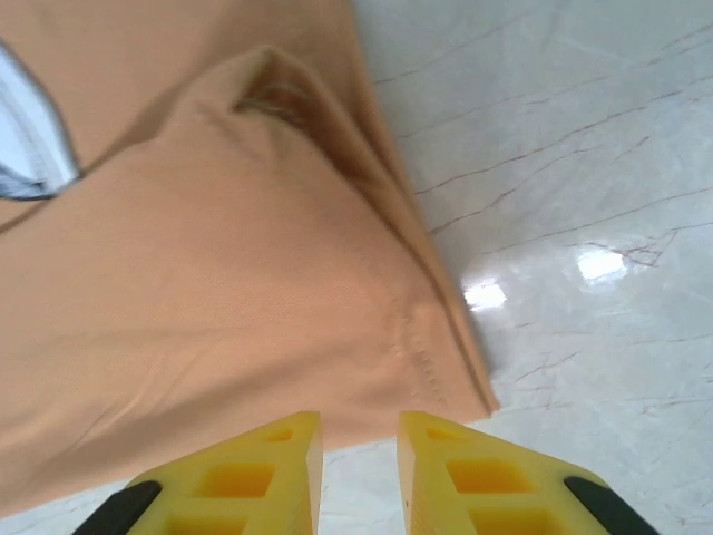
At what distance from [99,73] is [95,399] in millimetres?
116

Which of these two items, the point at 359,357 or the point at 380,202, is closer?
the point at 380,202

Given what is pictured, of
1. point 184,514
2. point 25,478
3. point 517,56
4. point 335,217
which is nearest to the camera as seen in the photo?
point 184,514

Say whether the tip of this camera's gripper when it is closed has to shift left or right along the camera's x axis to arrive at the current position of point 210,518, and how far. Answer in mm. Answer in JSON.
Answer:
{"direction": "left", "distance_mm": 20}

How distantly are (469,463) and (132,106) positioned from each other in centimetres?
11.0

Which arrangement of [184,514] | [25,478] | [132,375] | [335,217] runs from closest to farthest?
[184,514] < [335,217] < [132,375] < [25,478]

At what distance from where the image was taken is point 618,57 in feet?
0.289

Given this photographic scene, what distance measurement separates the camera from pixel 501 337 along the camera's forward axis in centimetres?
12.2

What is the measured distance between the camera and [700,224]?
0.100 metres

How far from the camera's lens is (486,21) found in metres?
0.089

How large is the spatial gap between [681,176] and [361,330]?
86 mm

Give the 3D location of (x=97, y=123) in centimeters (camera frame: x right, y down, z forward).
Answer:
(-6.6, -3.8, 11.2)

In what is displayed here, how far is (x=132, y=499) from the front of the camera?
59 mm

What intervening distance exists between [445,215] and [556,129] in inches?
1.22

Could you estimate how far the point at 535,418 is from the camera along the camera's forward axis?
133 millimetres

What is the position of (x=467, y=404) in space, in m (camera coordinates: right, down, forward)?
(0.035, 0.041, 0.132)

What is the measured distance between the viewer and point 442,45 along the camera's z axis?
0.092 metres

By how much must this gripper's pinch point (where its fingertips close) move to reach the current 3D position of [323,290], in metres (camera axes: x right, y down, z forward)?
(-0.009, -0.029, 0.029)

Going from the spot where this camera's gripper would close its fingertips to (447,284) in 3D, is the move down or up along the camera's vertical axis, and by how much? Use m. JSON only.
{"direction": "up", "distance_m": 0.031}

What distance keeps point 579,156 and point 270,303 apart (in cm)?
8.8

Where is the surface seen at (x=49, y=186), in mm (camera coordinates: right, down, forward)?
(-85, -23, 122)

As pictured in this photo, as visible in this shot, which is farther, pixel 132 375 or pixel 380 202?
pixel 132 375

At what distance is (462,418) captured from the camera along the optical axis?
13.5 centimetres

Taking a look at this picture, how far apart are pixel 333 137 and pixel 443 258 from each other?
4.1 cm

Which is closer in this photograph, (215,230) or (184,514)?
(184,514)

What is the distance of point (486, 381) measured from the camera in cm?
12.8

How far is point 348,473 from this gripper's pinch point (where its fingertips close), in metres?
0.076
